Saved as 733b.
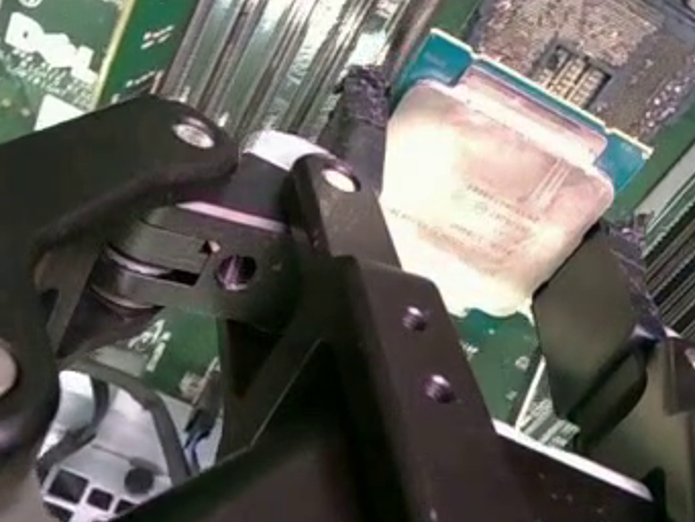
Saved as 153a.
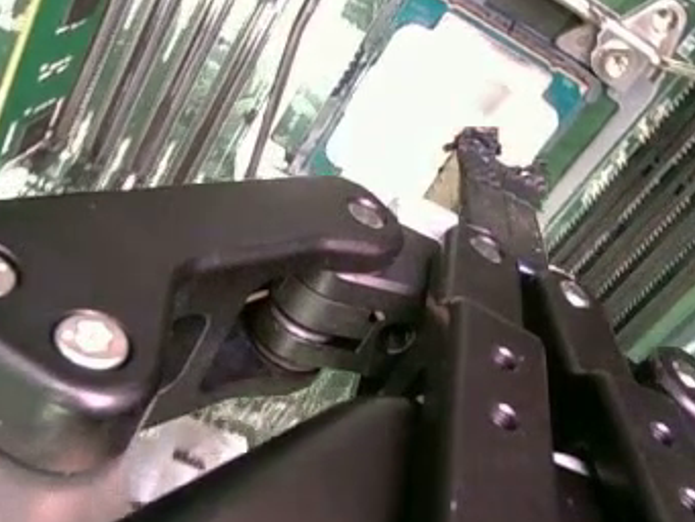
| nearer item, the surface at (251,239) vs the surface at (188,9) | surface at (251,239) |
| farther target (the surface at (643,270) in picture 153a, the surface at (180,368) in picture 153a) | surface at (643,270) in picture 153a |
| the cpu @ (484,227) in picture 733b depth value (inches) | 5.8 |
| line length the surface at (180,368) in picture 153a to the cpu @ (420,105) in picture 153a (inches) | 4.0 |
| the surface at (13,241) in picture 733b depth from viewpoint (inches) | 3.0 |
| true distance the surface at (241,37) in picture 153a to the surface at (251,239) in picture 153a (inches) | 3.8 |
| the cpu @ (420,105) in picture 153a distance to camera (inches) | 7.1 |
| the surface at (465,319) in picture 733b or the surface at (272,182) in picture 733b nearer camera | surface at (272,182) in picture 733b |
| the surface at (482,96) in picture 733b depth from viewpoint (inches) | 5.3 |
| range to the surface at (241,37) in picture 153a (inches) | 7.1 |
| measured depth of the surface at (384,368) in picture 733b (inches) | 3.0 |
